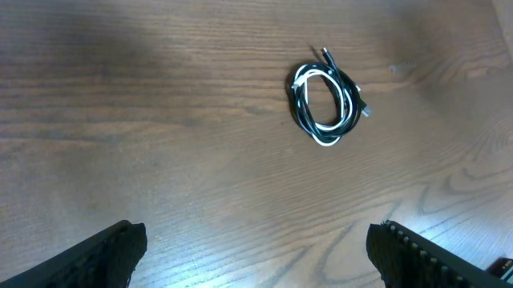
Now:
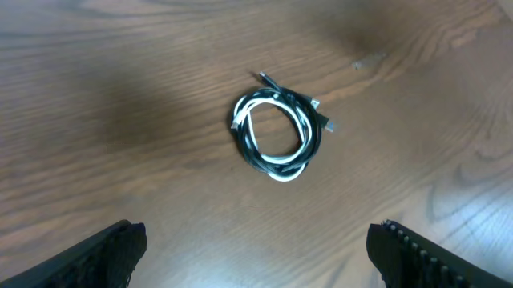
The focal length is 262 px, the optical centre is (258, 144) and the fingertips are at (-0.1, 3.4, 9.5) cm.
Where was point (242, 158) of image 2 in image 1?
[291, 117]
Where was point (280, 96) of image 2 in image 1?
[334, 73]
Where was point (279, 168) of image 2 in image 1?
[321, 133]
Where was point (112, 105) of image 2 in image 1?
[194, 36]
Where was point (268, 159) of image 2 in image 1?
[315, 123]
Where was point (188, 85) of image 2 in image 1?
[260, 40]
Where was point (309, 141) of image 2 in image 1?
[347, 118]
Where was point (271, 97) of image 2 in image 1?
[326, 72]
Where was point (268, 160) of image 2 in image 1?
[315, 124]
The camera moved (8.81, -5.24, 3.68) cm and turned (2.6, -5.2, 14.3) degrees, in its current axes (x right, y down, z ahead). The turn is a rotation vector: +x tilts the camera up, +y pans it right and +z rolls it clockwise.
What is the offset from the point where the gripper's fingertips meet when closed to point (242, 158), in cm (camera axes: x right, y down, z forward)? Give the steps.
In image 1: (291, 117)
Lens distortion: small
Without the rotation = (291, 117) rotated by (-2.6, 5.2, -14.3) degrees = (309, 118)
Parallax in x = 309 - 242 = 67 px
Pixels from centre = 309 - 258 = 51 px
Depth = (focal length * move right - pixels from centre * move ahead) / parallax = (262 * 8.81 - 51 * 3.68) / 67 = (2308.22 - 187.68) / 67 = 2120.54 / 67 = 31.6 cm
Right of the camera = (x - centre x) * depth / focal length = (242 - 258) * 31.6 / 262 = -1.9 cm
Down from the camera = (y - centre y) * depth / focal length = (158 - 144) * 31.6 / 262 = 1.7 cm
From the fingertips = (right, down, depth) - fingertips = (-1.9, 1.7, 31.6) - (-0.1, 3.4, 9.5) = (-1.8, -1.7, 22.1) cm
Would the fingertips close on that exact spot? no
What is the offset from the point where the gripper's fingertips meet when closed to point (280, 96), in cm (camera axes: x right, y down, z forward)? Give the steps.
In image 1: (334, 73)
Lens distortion: small
Without the rotation = (334, 73) rotated by (-2.6, 5.2, -14.3) degrees = (340, 64)
Parallax in x = 340 - 280 = 60 px
Pixels from centre = 340 - 258 = 82 px
Depth = (focal length * move right - pixels from centre * move ahead) / parallax = (262 * 8.81 - 82 * 3.68) / 60 = (2308.22 - 301.76) / 60 = 2006.46 / 60 = 33.4 cm
Right of the camera = (x - centre x) * depth / focal length = (280 - 258) * 33.4 / 262 = 2.8 cm
Down from the camera = (y - centre y) * depth / focal length = (96 - 144) * 33.4 / 262 = -6.1 cm
From the fingertips = (right, down, depth) - fingertips = (2.8, -6.1, 33.4) - (-0.1, 3.4, 9.5) = (2.9, -9.5, 23.9) cm
Would the fingertips close on that exact spot? no
